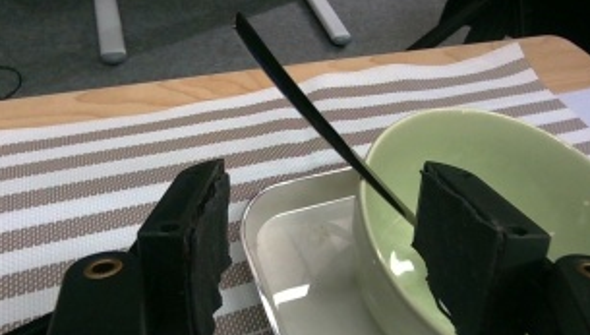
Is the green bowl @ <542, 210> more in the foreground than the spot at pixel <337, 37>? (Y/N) Y
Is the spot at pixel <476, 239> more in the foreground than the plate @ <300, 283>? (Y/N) Y
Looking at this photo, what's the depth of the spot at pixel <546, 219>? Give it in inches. 7.8 inches
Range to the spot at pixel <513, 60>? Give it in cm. 35.4 centimetres
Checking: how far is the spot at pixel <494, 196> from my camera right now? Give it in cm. 8.8 centimetres
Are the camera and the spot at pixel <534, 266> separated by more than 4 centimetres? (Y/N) Y
